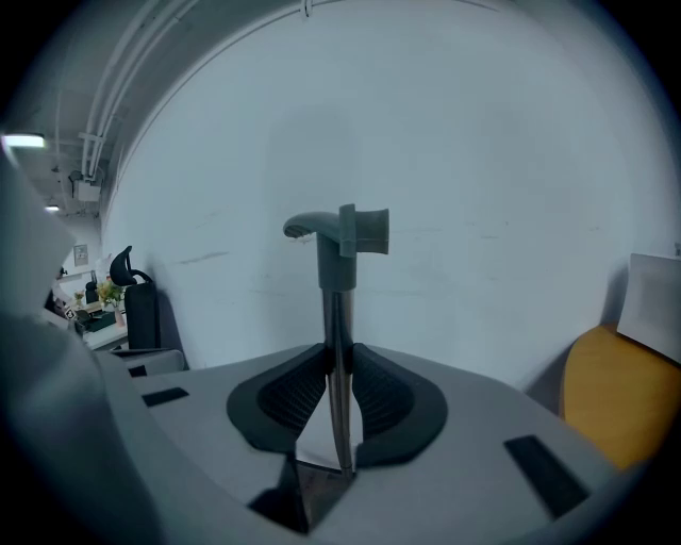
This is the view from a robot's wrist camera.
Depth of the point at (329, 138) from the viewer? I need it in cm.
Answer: 25.7cm.
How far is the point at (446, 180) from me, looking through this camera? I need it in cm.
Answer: 22.5cm.
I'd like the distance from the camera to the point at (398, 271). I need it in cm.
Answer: 26.9cm.
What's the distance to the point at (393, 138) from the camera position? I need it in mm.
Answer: 232mm.
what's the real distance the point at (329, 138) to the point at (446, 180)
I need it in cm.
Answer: 22.6cm.
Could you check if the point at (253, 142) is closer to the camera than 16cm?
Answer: No.
